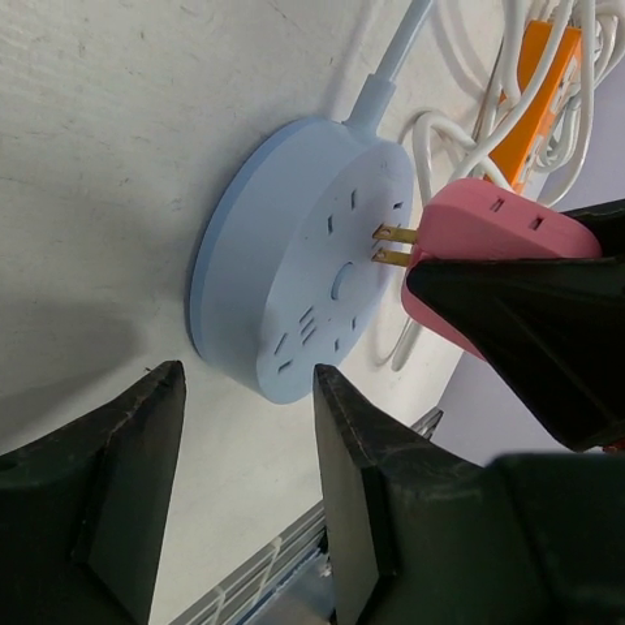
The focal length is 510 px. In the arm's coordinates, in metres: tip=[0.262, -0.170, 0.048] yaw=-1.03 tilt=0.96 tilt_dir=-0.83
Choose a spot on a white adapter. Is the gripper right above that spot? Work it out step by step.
White adapter: at (285, 289)
Where the gripper would land: (170, 332)
Gap right in the picture ≈ 0.022 m
Gap up in the picture ≈ 0.017 m
Picture right, in the arm's axes = (cos(yaw), sin(yaw)) = (cos(-1.03), sin(-1.03)) = (0.515, -0.857)
Picture up, in the arm's axes = (-sin(yaw), cos(yaw)) = (0.857, 0.515)
Move = gap right · picture right + gap up · picture up = 0.022 · (0.515, -0.857) + 0.017 · (0.857, 0.515) = (0.026, -0.010) m
Goal = tip + move = (0.262, -0.170) + (0.026, -0.010) = (0.288, -0.180) m
Distance to move = √(0.026² + (-0.010)²) = 0.028 m
Lined up (within 0.02 m)? 0.028 ≥ 0.02, so no
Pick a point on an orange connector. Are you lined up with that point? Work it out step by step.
Orange connector: at (514, 155)
Where the gripper would land: (170, 332)
Gap right in the picture ≈ 0.279 m
Gap up in the picture ≈ -0.030 m (as if seen from straight overhead; perspective puts the point's pixel above the landing spot)
Picture right, in the arm's axes = (cos(yaw), sin(yaw)) = (cos(-1.03), sin(-1.03)) = (0.515, -0.857)
Picture up, in the arm's axes = (-sin(yaw), cos(yaw)) = (0.857, 0.515)
Move = gap right · picture right + gap up · picture up = 0.279 · (0.515, -0.857) + (-0.030) · (0.857, 0.515) = (0.118, -0.255) m
Goal = tip + move = (0.262, -0.170) + (0.118, -0.255) = (0.380, -0.425) m
Distance to move = √(0.118² + (-0.255)²) = 0.281 m
Lined up (within 0.02 m)? 0.281 ≥ 0.02, so no
